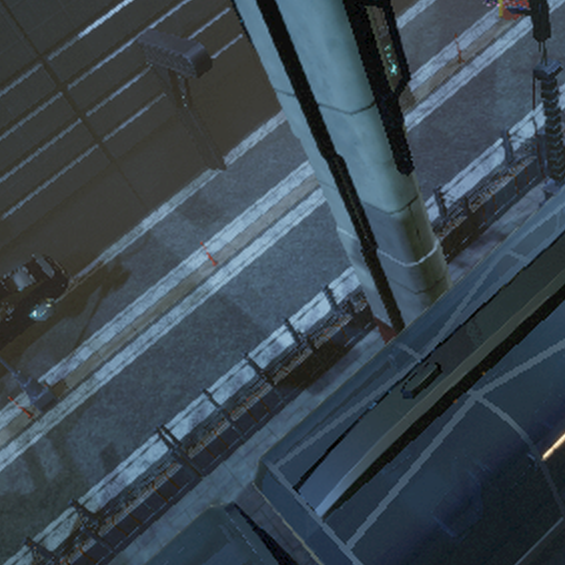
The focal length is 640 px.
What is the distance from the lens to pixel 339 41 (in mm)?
8076

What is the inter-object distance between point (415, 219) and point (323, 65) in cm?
290

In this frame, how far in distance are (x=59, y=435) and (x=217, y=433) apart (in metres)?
5.48

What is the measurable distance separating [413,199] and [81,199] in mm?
14126

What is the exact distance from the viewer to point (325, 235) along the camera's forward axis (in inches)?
706

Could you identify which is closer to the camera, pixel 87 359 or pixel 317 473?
pixel 317 473

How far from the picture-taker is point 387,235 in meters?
10.5

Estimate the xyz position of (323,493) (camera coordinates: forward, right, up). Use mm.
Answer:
(6653, 426, -2259)

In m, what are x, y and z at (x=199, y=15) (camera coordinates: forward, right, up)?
(20.74, -2.65, 8.27)

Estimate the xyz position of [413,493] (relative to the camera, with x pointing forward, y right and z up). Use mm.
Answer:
(8321, 1719, -2812)

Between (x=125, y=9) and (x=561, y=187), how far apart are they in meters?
13.2

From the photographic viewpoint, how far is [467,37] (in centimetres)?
2214

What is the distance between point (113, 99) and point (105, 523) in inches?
509

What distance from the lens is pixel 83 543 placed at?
42.9 ft

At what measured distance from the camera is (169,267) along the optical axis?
65.1ft

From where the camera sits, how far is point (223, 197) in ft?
70.1

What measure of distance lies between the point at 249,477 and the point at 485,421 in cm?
622

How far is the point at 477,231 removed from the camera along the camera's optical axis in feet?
51.0

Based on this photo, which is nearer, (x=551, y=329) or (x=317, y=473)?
(x=317, y=473)

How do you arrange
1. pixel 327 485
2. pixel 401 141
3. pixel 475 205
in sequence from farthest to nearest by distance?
pixel 475 205 → pixel 401 141 → pixel 327 485

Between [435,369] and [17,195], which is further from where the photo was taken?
[17,195]

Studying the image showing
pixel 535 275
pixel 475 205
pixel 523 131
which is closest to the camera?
pixel 535 275

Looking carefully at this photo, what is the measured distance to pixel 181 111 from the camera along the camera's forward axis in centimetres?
2129
